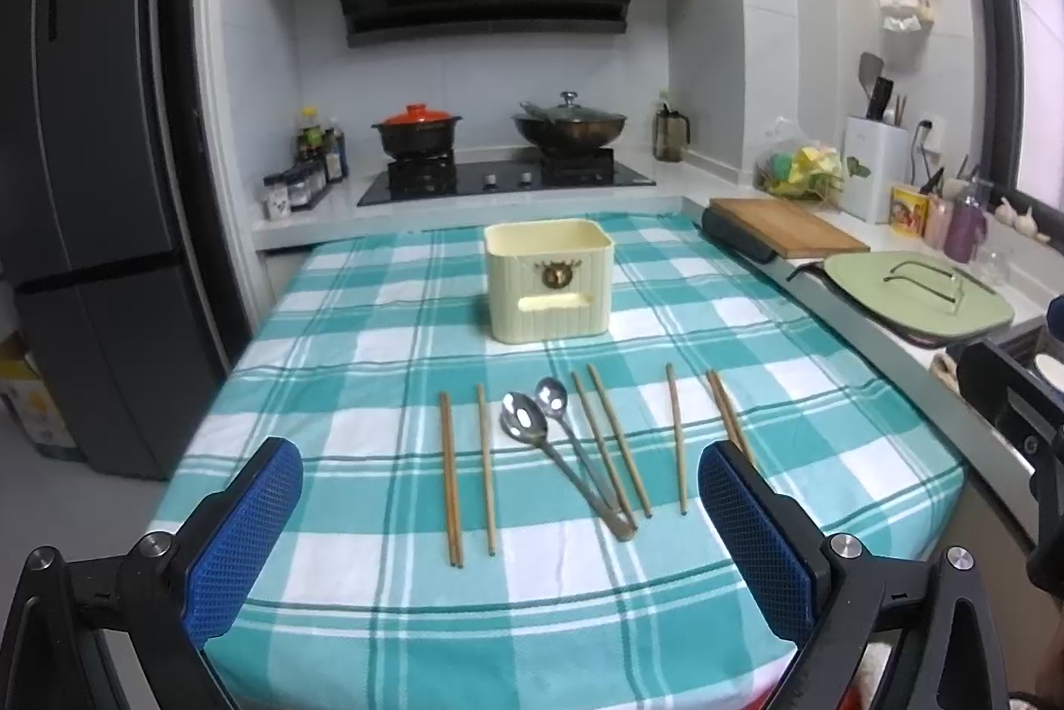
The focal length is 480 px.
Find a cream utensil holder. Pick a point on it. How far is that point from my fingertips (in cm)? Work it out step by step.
Where the fingertips would meet: pixel (496, 432), depth ≈ 13.1 cm
Cream utensil holder: pixel (550, 273), depth ≈ 58.1 cm
Forward = object depth − fingertip depth = 58.1 − 13.1 = 45.0 cm
Right of the fingertips ≈ 6.5 cm
Down from the fingertips ≈ -7.8 cm
Distance = √(forward² + right² + down²) = √(45.0² + 6.5² + (-7.8)²) = 46.1 cm
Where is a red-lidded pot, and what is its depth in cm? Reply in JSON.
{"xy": [422, 131], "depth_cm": 117.3}
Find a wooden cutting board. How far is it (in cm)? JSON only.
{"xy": [780, 223], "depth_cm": 78.7}
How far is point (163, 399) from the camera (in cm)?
111.5
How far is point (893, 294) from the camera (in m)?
0.516
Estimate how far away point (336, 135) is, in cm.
138.4
